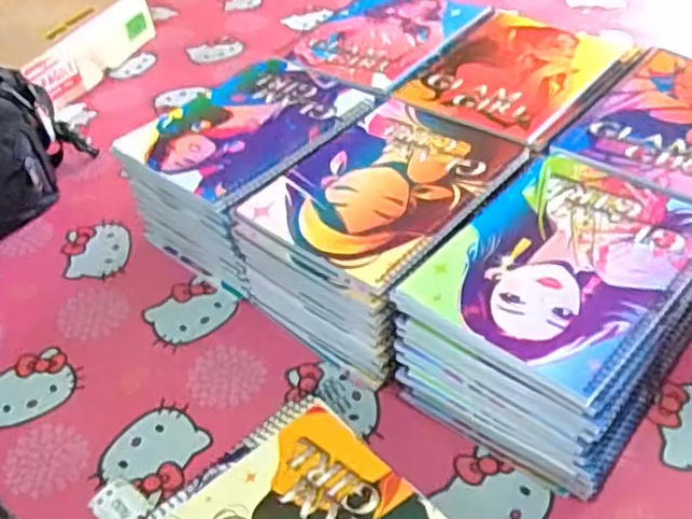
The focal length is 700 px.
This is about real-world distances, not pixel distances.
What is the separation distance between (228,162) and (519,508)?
36.8cm

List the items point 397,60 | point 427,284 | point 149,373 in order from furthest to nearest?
point 397,60, point 149,373, point 427,284

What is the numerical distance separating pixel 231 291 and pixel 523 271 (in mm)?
296

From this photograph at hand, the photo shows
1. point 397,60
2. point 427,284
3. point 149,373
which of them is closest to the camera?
point 427,284

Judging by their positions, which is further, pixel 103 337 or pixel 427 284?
pixel 103 337

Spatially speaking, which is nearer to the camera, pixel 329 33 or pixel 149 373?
pixel 149 373

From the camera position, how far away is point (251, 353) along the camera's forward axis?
0.604 m

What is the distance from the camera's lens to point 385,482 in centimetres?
44.8

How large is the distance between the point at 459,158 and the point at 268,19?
2.036ft

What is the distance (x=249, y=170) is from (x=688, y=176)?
351 millimetres

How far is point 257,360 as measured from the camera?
597 millimetres

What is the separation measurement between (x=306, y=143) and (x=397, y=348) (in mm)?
214

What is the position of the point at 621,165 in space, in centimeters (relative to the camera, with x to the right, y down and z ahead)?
(22.0, -7.5, 55.9)

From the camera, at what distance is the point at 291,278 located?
55.3 cm

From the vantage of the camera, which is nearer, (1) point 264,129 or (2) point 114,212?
(1) point 264,129

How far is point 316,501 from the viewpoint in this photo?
44.6 cm

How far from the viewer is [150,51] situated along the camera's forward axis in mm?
1057

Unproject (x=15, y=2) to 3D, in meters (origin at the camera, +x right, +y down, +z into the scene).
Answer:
(-0.486, -0.376, 1.065)

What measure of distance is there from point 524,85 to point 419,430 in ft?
1.110

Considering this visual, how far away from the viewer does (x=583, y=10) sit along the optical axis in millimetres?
1032

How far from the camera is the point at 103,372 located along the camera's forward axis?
608mm

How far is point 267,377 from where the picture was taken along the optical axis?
0.582 meters

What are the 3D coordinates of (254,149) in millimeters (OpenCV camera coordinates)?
(-80, -97, 625)
